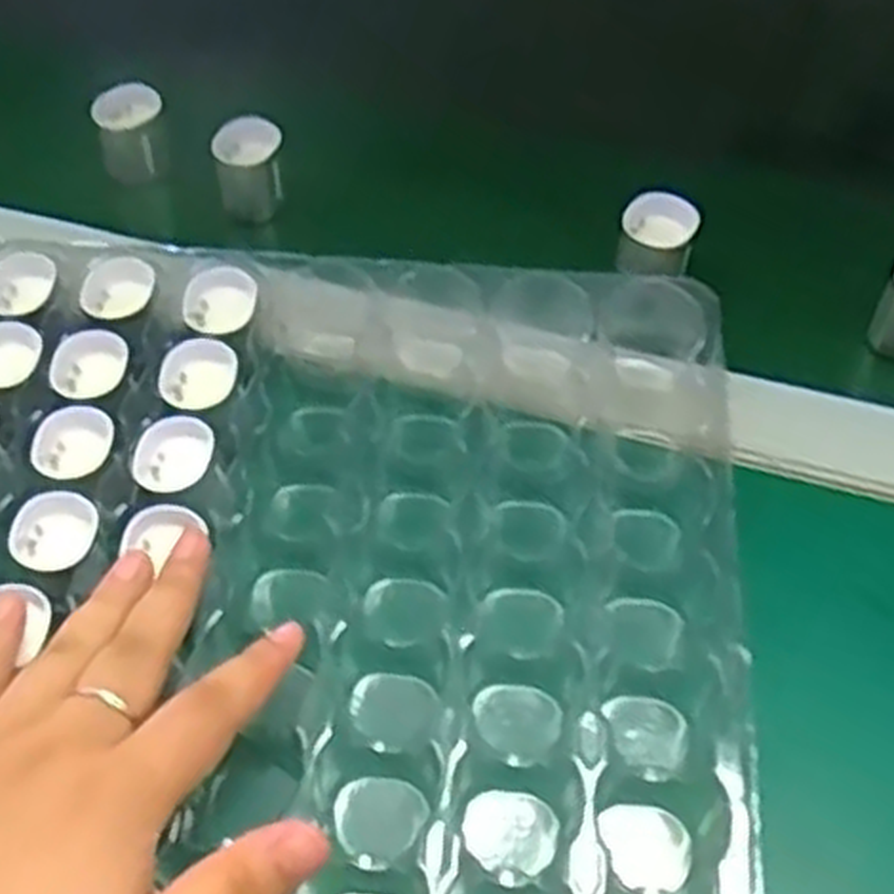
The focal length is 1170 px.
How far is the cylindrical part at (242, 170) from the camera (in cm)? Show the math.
Opposite edges: (246, 114), (245, 222)
Real span ≈ 4.8 cm
Apparent span = √((246 − 245)² + (222 − 114)²) = 108 px
Distance from the camera = focal length × real span / apparent span = 1170 × 4.8 / 108 = 52.0 cm
